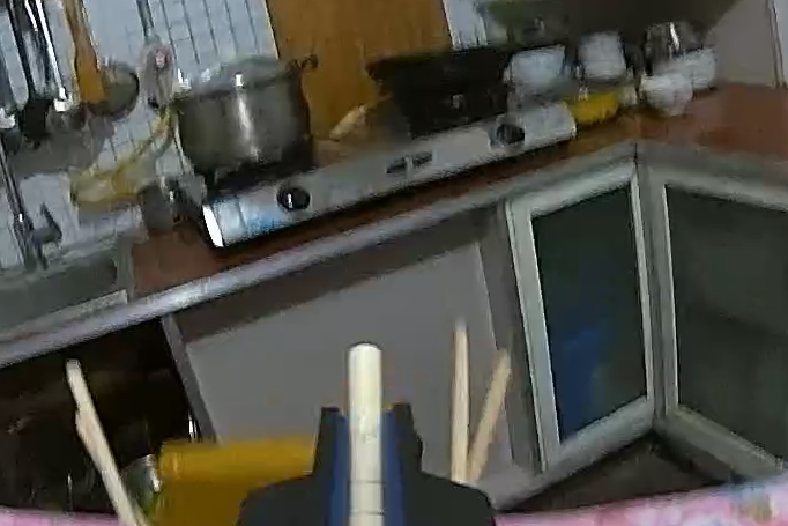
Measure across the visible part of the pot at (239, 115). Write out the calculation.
Actual size ≈ 23.5 cm
Edge pixels: (177, 130), (305, 101)
Size in the image = √((305 − 177)² + (130 − 101)²) = 131 px
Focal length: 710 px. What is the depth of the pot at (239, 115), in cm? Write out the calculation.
Distance = focal length × actual size / size in the image = 710 × 23.5 / 131 = 127.4 cm
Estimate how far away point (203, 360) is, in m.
1.118
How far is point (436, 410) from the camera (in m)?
1.325
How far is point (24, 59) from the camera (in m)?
1.349
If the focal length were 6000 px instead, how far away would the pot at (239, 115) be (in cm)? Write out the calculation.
Distance = focal length × actual size / size in the image = 6000 × 23.5 / 131 = 1076.3 cm
